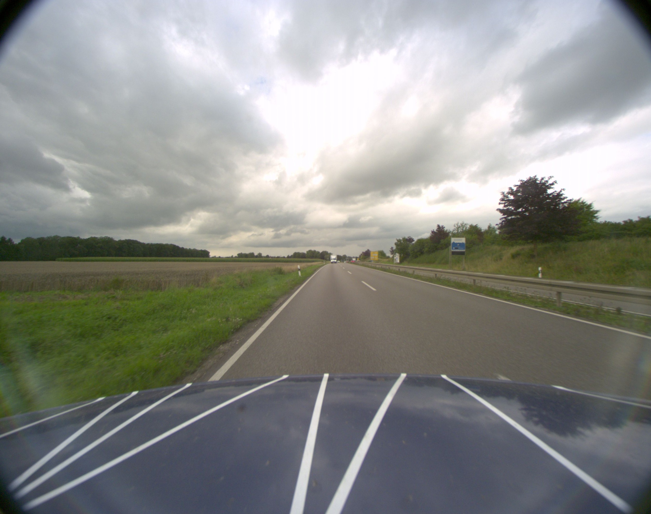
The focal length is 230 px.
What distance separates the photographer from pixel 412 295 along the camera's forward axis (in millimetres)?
9732

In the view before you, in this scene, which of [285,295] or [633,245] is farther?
[633,245]

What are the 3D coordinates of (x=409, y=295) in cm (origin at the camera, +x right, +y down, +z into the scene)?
(359, 154, 993)

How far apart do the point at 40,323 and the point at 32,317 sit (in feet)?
3.64

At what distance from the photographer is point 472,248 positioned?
45127 mm

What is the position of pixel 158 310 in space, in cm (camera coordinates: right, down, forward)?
(-506, 151, 685)

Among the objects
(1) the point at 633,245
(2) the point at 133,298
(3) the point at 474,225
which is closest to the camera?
(2) the point at 133,298

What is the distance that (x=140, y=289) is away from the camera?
36.1 feet

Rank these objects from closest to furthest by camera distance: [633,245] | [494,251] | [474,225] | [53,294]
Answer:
[53,294]
[633,245]
[494,251]
[474,225]

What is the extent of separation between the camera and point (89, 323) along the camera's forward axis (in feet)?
17.6

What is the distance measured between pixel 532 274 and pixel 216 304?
1045 inches

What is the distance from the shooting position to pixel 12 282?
1046 centimetres

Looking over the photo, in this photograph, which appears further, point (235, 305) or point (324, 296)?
point (324, 296)

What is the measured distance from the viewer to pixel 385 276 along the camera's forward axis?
63.3ft

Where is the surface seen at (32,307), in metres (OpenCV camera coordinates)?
(-9.60, 1.57, 7.45)

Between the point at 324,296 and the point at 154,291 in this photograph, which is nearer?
the point at 324,296

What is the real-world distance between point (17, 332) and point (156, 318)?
2.38 metres

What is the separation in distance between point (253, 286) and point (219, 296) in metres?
3.94

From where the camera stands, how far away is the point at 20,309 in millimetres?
7302

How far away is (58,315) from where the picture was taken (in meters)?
6.27

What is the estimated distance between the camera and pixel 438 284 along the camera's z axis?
13750mm

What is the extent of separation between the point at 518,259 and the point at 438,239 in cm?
3482

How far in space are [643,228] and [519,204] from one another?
915 centimetres
